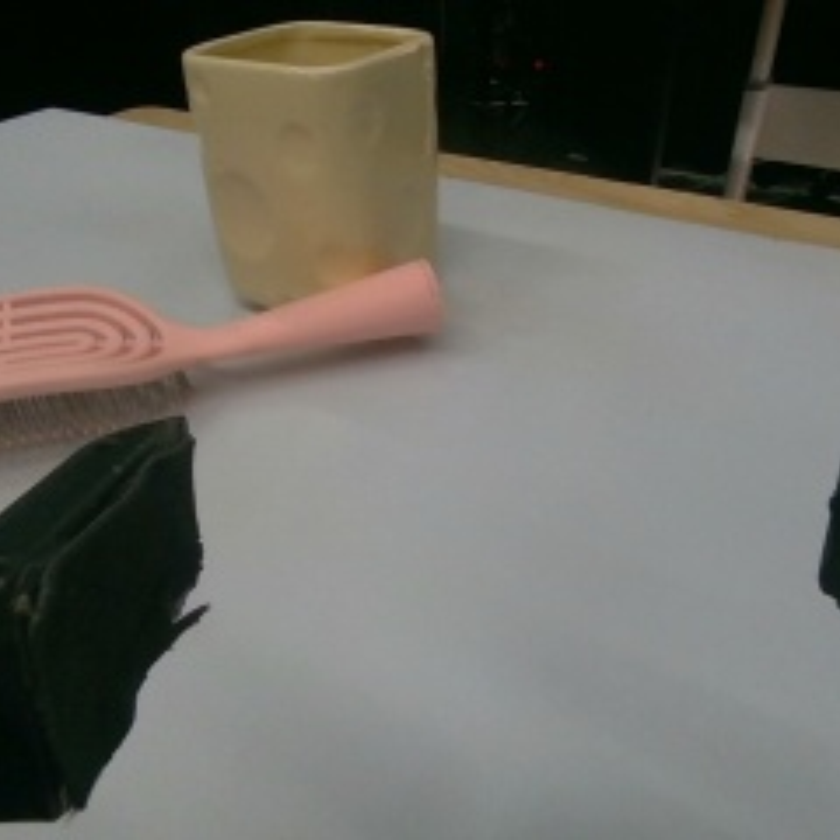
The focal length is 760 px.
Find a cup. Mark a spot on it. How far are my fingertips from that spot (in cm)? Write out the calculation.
Where the fingertips would meet: pixel (492, 477), depth ≈ 11.2 cm
Cup: pixel (313, 89), depth ≈ 27.1 cm
Ahead = object depth − fingertip depth = 27.1 − 11.2 = 15.9 cm
Right of the fingertips ≈ -5.1 cm
Down from the fingertips ≈ -12.7 cm
Distance = √(ahead² + right² + down²) = √(15.9² + (-5.1)² + (-12.7)²) = 21.0 cm
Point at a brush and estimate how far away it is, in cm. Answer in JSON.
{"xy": [50, 365], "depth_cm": 26.4}
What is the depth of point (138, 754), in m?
0.185
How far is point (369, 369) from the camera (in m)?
0.316
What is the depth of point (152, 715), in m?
0.193
